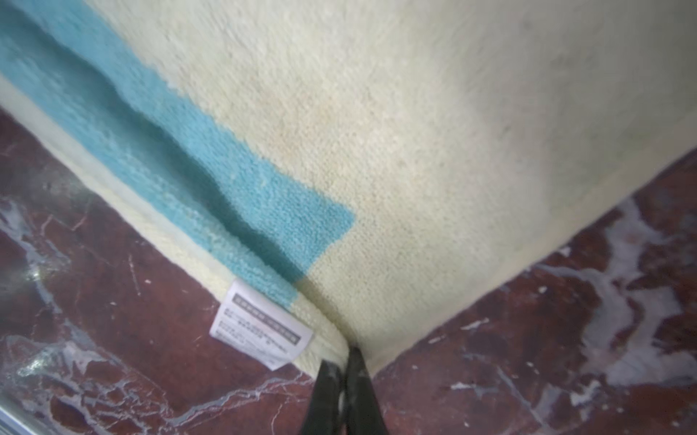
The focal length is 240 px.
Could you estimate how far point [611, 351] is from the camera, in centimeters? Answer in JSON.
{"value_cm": 8.7}
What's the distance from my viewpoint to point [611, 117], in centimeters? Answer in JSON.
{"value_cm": 7.0}
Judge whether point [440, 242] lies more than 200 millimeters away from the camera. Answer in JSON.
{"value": false}
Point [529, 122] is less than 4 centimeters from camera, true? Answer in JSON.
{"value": false}
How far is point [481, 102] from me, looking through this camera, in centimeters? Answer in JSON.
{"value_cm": 7.0}
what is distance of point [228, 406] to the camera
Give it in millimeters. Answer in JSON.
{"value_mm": 118}
